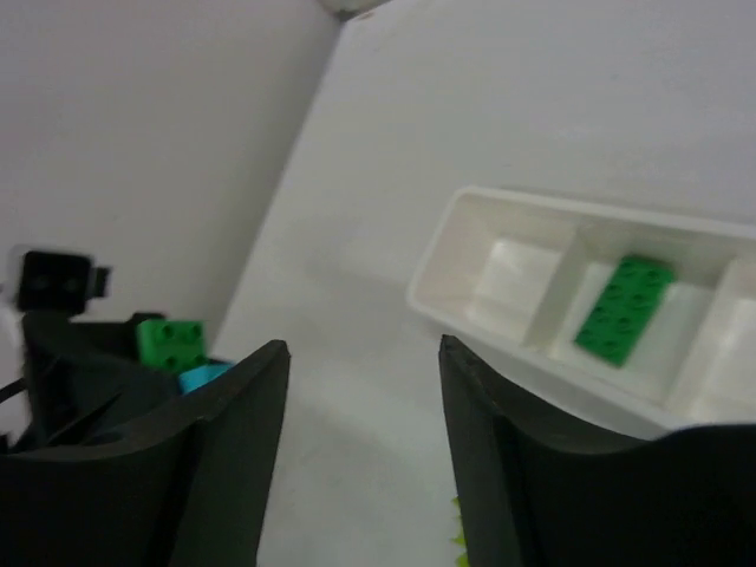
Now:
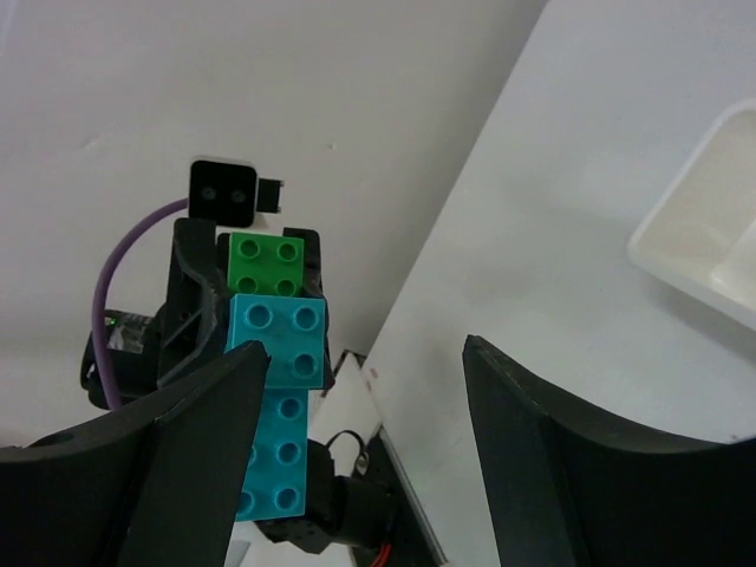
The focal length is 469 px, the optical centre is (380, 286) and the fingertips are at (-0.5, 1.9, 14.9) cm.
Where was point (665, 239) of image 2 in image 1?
[433, 288]
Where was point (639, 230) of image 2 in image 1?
[414, 284]
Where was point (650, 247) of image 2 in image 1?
[423, 296]
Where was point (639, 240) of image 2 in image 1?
[415, 292]
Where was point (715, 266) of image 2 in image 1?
[468, 304]
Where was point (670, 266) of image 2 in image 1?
[439, 308]
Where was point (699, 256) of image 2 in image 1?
[457, 299]
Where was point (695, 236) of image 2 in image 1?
[452, 284]
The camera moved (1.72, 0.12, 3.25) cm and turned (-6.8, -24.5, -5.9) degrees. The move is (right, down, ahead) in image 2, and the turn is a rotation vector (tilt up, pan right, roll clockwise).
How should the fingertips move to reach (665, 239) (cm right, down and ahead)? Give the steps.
In image 1: (433, 288)
Lens distortion: small
With the camera's turn undone = (433, 288) rotated by (6.8, 24.5, 5.9) degrees = (665, 245)
Parallax in y = 245 − 239 = 6 px, too small to triangulate
Depth by eye ≈ 26.0 cm
Right of the camera ≈ 16.0 cm
Down from the camera ≈ -2.7 cm
Offset = (right, down, depth) − fingertips = (16.0, -2.7, 26.0) − (-0.5, 1.9, 14.9) = (16.5, -4.6, 11.1) cm
Would the fingertips close on that exact spot? no
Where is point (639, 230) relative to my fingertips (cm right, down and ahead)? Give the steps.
In image 1: (414, 284)
Lens distortion: small
With the camera's turn undone = (414, 284) rotated by (6.8, 24.5, 5.9) degrees = (640, 239)
Parallax in y = 239 − 230 = 9 px, too small to triangulate
Depth by eye ≈ 26.0 cm
Right of the camera = (x − centre x) × depth ÷ focal length = (639 − 380) × 26.0 ÷ 469 = 14.4 cm
Down from the camera = (y − centre y) × depth ÷ focal length = (230 − 286) × 26.0 ÷ 469 = -3.1 cm
Offset = (right, down, depth) − fingertips = (14.4, -3.1, 26.0) − (-0.5, 1.9, 14.9) = (14.9, -5.0, 11.1) cm
Would the fingertips close on that exact spot? no
